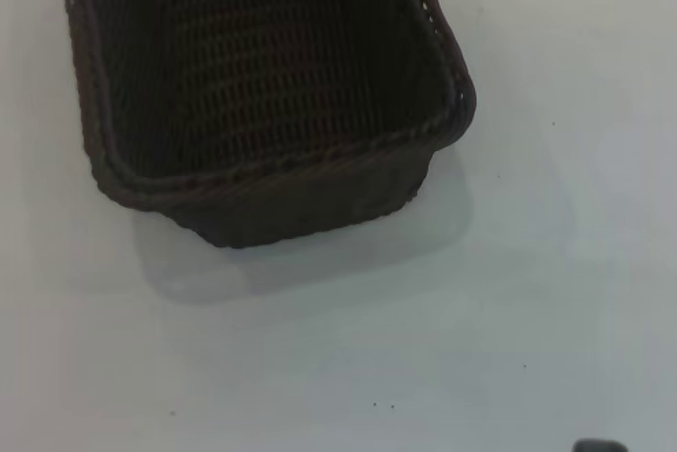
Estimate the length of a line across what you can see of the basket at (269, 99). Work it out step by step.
Physical span ≈ 19.5 cm
Edges: (80, 101), (474, 101)
Span in pixels = 474 - 80 = 394 px
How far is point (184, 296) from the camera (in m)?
0.49
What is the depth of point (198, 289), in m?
0.49
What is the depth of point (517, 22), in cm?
61.4
